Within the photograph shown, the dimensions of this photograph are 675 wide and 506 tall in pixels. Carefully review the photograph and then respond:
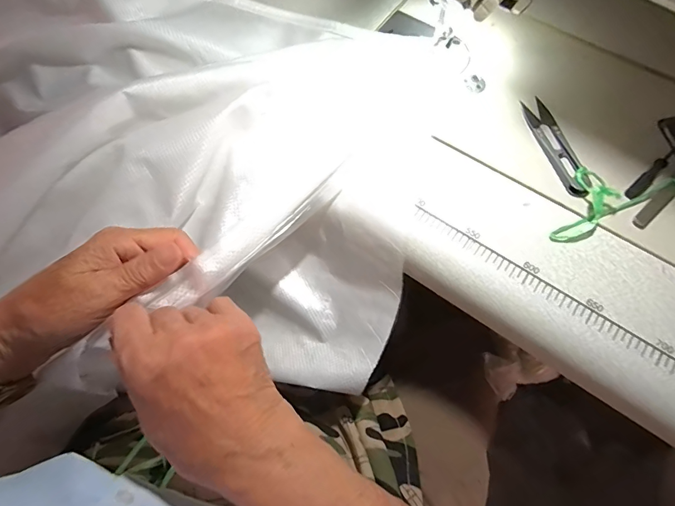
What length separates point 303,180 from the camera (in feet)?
1.035

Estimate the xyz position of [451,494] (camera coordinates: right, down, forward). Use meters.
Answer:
(0.111, 0.235, 0.395)

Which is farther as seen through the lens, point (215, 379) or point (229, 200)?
point (229, 200)

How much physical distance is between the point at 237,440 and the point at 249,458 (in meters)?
0.011

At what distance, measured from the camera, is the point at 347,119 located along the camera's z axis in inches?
13.58

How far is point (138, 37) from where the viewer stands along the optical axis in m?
0.348

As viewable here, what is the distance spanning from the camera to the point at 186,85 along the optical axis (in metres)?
0.324

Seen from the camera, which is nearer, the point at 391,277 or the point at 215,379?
the point at 215,379

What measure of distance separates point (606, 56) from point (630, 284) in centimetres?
23.1

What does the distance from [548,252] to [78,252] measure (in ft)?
1.065

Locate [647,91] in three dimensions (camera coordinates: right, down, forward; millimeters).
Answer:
(278, -145, 363)

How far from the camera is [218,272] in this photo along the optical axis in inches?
10.97

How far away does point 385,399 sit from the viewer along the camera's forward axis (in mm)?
468

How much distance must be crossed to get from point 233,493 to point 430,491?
25.7 cm

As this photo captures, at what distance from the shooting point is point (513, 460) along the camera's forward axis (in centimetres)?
74.4

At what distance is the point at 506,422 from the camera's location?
791 mm

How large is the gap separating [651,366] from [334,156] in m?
0.272

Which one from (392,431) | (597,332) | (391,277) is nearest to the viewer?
(597,332)

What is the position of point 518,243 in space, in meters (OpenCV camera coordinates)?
(0.139, -0.008, 0.313)

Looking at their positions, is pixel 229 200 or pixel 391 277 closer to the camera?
pixel 229 200

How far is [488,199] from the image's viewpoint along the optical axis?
32.9 cm

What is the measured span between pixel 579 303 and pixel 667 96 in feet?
0.722

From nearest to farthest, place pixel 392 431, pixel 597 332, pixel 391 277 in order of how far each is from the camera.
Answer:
1. pixel 597 332
2. pixel 391 277
3. pixel 392 431
